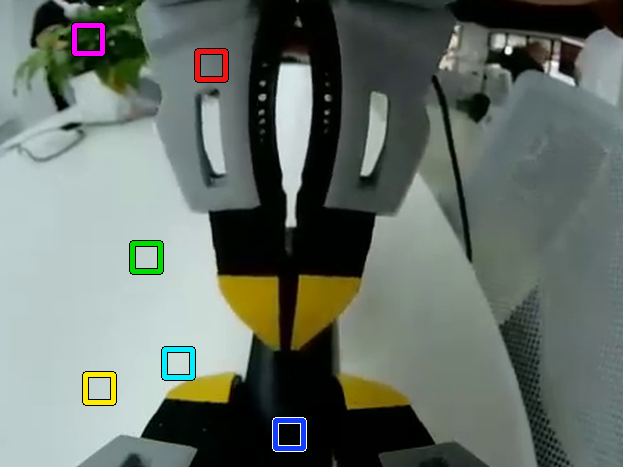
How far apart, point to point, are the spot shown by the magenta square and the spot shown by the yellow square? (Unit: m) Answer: ~0.600 m
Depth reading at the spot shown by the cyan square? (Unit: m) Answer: ~0.126 m
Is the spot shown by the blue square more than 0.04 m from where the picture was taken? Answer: yes
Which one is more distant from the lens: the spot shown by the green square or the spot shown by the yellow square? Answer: the spot shown by the green square
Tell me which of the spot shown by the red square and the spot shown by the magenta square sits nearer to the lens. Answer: the spot shown by the red square
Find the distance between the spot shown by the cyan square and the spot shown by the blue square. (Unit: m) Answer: ~0.070 m
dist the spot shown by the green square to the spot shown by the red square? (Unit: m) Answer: ~0.166 m
